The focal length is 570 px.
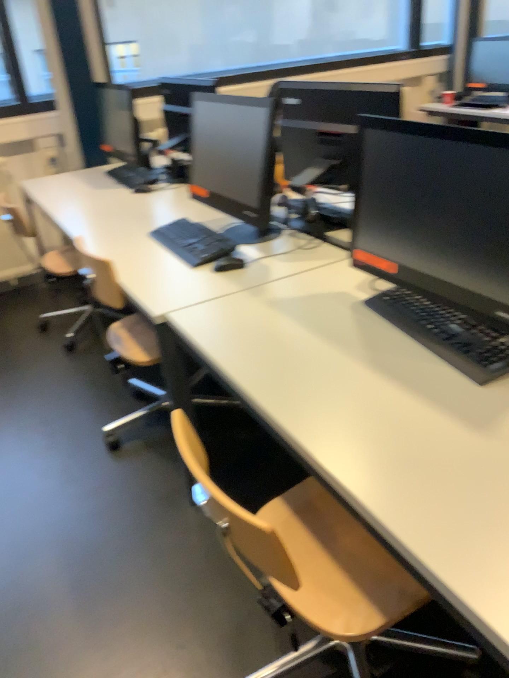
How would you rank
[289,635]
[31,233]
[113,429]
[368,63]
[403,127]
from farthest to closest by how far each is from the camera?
[368,63] > [31,233] > [113,429] > [289,635] > [403,127]

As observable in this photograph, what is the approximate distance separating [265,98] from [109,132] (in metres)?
2.01

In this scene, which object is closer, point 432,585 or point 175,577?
point 432,585

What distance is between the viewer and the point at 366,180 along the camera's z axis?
145 cm

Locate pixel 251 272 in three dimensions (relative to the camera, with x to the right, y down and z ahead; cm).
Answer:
(0, -18, 178)

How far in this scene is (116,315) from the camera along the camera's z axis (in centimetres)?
323

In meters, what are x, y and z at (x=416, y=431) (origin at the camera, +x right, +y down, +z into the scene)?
(0.30, 0.19, 1.05)

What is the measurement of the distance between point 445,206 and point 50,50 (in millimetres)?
2802

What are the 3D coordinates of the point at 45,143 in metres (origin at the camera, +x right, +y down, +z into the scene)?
(-1.31, -1.18, 3.56)

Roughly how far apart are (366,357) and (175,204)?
1.51 metres

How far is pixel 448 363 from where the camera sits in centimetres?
123

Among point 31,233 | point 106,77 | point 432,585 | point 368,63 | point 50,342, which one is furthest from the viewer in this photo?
point 368,63

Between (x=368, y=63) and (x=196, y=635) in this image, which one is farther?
(x=368, y=63)

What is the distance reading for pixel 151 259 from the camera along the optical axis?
6.36 feet

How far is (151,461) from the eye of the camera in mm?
2150

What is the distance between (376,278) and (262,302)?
34cm

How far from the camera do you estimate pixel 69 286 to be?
379 centimetres

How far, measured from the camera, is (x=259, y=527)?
86cm

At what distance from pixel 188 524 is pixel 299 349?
82cm

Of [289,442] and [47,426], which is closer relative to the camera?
[289,442]

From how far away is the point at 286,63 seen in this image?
4.34 m

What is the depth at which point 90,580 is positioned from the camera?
5.53ft

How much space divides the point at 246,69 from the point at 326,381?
3.63m
